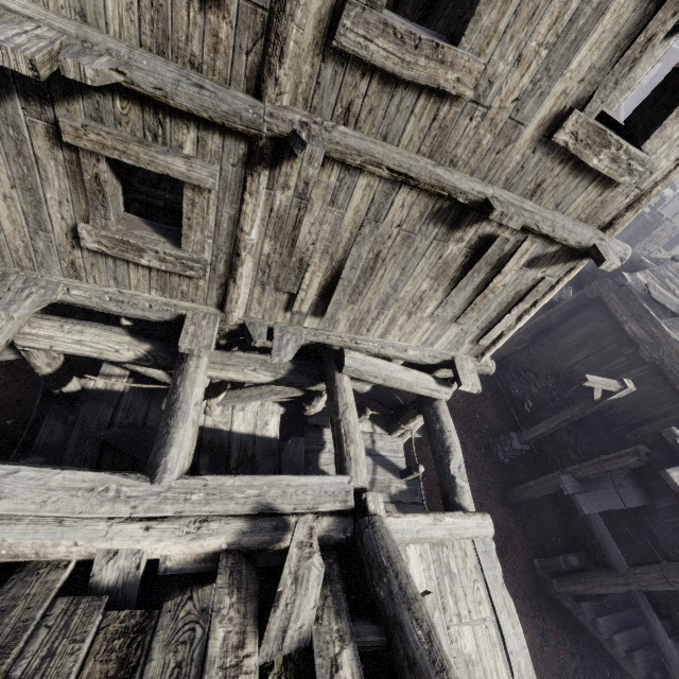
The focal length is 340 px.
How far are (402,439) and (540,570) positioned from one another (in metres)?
5.60

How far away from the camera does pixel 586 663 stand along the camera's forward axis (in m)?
8.59

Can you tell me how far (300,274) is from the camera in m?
4.50

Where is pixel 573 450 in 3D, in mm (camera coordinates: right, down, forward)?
(7639, 3620, 11086)

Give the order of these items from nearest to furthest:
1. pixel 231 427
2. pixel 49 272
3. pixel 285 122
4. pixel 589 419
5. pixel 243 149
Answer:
pixel 285 122
pixel 243 149
pixel 49 272
pixel 231 427
pixel 589 419

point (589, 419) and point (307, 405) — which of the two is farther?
point (589, 419)

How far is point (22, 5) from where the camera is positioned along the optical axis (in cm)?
248

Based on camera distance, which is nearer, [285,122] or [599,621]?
[285,122]

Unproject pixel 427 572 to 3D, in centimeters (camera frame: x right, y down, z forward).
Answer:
(108, 288, 420)

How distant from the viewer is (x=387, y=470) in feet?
26.4

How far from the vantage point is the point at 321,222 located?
3963 mm

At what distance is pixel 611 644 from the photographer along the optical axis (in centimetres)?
780

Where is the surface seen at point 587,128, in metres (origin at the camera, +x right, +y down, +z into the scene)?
(2.48, -2.11, 3.40)

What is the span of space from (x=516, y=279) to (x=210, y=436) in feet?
20.2

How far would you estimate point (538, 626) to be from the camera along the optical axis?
28.9ft

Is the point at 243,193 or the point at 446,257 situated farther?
the point at 446,257

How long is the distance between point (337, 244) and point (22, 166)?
3.26m

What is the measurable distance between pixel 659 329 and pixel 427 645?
10.9 metres

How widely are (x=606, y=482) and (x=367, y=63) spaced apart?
1118 cm

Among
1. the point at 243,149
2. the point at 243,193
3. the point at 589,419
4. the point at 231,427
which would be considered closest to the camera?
the point at 243,149

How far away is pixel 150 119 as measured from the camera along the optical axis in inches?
124

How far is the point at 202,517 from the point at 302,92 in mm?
4195

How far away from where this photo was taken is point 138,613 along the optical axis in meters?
2.65
